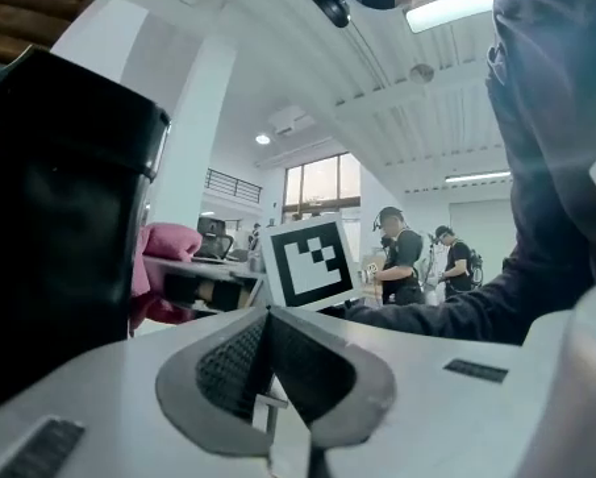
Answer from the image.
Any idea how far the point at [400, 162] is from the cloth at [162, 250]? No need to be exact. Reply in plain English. Best guess: 4.0 meters.
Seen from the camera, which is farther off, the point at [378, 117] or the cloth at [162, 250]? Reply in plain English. It would be the point at [378, 117].
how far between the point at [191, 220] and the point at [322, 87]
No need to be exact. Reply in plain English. The distance is about 2.0 meters.
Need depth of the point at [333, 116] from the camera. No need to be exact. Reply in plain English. Looks like 2.0 meters.
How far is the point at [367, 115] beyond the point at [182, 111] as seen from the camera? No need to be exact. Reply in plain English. Around 1.2 meters deeper.
